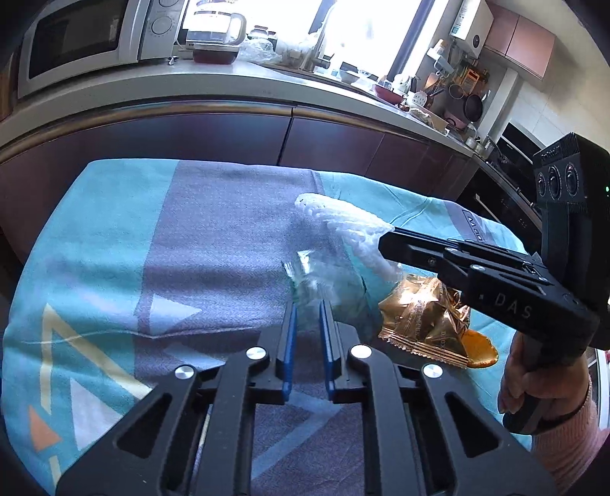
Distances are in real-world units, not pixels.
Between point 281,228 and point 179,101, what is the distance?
31.1 cm

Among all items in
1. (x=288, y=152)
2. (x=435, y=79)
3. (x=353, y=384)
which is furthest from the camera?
(x=435, y=79)

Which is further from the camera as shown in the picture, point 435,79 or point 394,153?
point 435,79

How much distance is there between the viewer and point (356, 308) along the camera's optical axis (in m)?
0.167

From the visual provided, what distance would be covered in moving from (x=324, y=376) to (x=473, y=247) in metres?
0.133

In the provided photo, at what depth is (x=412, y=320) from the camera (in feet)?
0.459

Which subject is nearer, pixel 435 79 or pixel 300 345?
pixel 300 345

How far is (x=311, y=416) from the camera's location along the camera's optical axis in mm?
108

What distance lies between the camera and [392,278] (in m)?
0.150

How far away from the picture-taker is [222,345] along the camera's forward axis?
121 mm

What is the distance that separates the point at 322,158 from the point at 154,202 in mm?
480

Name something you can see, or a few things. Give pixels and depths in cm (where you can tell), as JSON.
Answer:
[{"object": "net", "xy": [343, 217]}, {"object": "pink sleeve", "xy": [569, 449]}, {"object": "orange shiny scrap", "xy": [480, 347], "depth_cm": 15.2}, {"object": "crumpled gold wrapper", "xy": [419, 321], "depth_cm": 13.7}]

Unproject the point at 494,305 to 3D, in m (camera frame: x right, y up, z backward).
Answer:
(0.074, -0.023, -0.069)

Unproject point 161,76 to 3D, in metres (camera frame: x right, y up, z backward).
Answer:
(-0.229, 0.270, -0.243)

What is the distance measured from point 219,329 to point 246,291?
3.4 cm

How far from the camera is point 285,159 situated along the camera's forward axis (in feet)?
1.710

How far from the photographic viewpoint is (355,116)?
53.1 centimetres

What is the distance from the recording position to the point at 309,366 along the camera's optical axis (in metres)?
0.130
